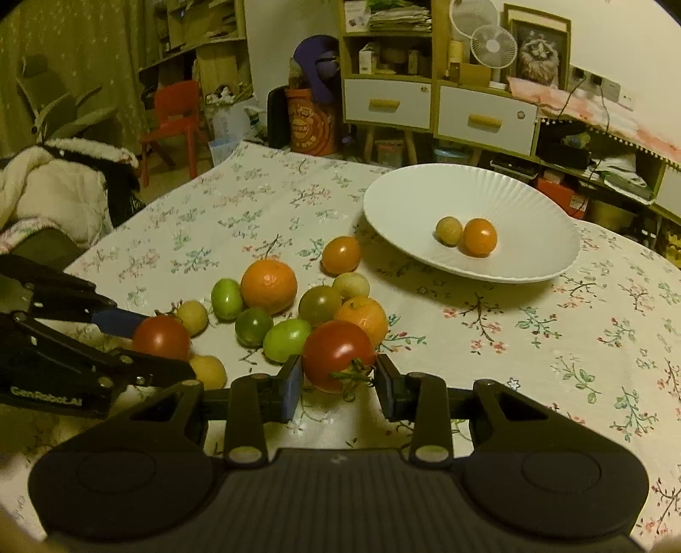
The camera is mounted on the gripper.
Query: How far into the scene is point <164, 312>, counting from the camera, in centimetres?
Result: 23.8 cm
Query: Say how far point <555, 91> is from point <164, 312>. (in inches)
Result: 50.1 in
